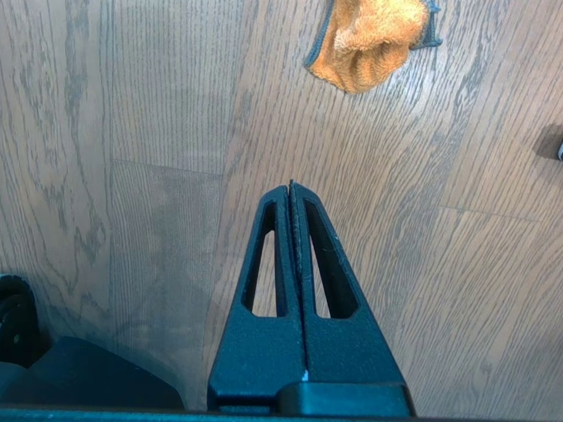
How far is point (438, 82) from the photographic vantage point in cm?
39.6

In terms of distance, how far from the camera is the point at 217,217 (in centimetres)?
44.6

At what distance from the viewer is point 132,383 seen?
0.45 m

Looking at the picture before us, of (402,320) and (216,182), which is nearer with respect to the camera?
(216,182)

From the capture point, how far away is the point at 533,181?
43.3cm

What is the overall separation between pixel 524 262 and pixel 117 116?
19.89 inches

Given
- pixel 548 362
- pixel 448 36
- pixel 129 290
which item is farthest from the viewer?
pixel 548 362

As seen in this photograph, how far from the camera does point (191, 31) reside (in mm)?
373

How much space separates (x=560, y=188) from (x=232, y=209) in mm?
371

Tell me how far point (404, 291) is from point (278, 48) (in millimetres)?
329

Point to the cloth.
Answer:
(371, 37)

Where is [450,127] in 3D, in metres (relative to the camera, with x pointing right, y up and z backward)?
(0.179, 0.090, -0.414)

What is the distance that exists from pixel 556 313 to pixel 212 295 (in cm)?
44.0

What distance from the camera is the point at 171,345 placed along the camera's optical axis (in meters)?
0.51

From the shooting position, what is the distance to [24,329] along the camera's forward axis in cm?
44.8

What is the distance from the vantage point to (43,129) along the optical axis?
40.1 cm

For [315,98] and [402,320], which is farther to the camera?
[402,320]

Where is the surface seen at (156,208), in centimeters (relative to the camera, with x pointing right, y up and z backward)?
(-15.0, 0.4, -44.0)
